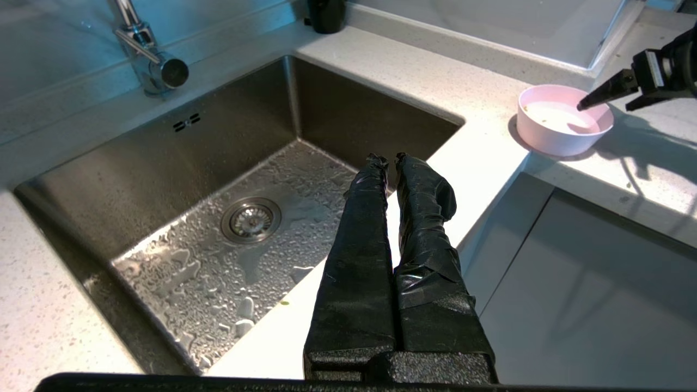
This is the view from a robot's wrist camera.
Q1. Check if the point at (246, 311) is closer to camera than the point at (291, 188). Yes or no?
A1. Yes.

Q2. Guess how far the point at (520, 304) is from the lens.
A2. 70.7 cm.

Q3. As seen in the photo, which lies farther from the camera: the point at (524, 86) or the point at (674, 86)?
A3. The point at (524, 86).

Q4. Is the separation between the point at (98, 325) and the camera under 15 cm? Yes or no?
A4. No.

Q5. How far off is the point at (670, 108) from whoever took this picture?
A5. 55.4 cm.

